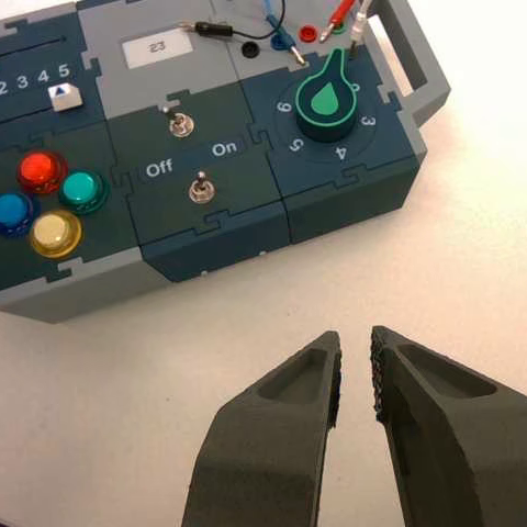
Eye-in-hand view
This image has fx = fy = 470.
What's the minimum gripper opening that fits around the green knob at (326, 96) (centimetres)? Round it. About 4 centimetres across.
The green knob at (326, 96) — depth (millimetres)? The green knob at (326, 96) sits about 318 millimetres away.
